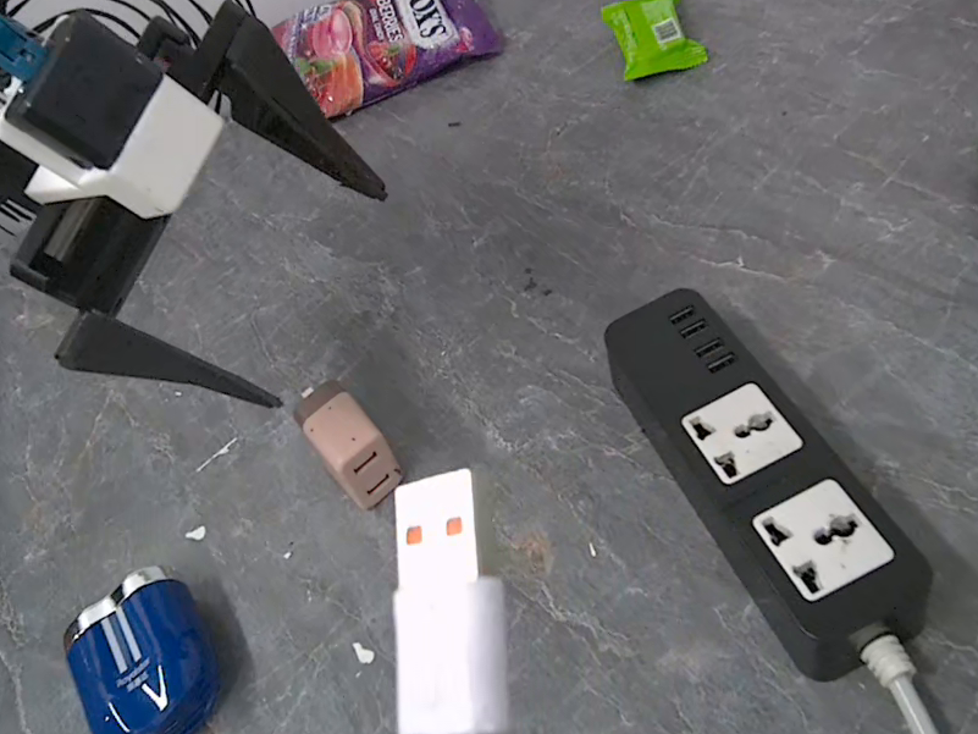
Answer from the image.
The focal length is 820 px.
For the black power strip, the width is 54 mm.
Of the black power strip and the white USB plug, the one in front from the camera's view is the white USB plug.
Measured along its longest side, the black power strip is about 156 mm.
